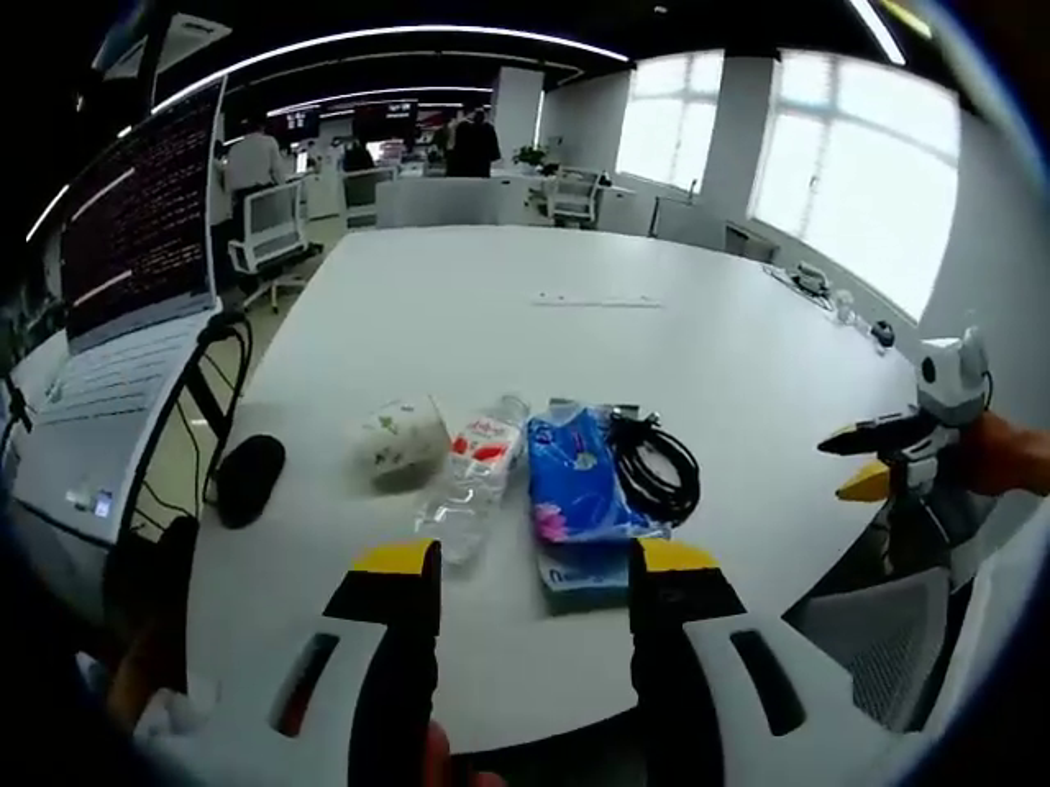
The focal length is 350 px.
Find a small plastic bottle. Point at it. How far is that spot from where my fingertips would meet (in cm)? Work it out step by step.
Where the fingertips would meet: at (528, 523), depth ~ 12.4 cm
Small plastic bottle: at (465, 495), depth ~ 23.8 cm
Ahead = object depth - fingertip depth = 23.8 - 12.4 = 11.4 cm
Right of the fingertips ~ -4.8 cm
Down from the fingertips ~ 2.6 cm
Straight-line distance = sqrt(ahead**2 + right**2 + down**2) = sqrt(11.4**2 + (-4.8)**2 + 2.6**2) = 12.6 cm
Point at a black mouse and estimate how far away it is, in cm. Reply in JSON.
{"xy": [246, 476], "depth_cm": 22.8}
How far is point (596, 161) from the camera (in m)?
4.249
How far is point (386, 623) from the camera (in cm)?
6.3
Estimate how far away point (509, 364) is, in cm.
44.4
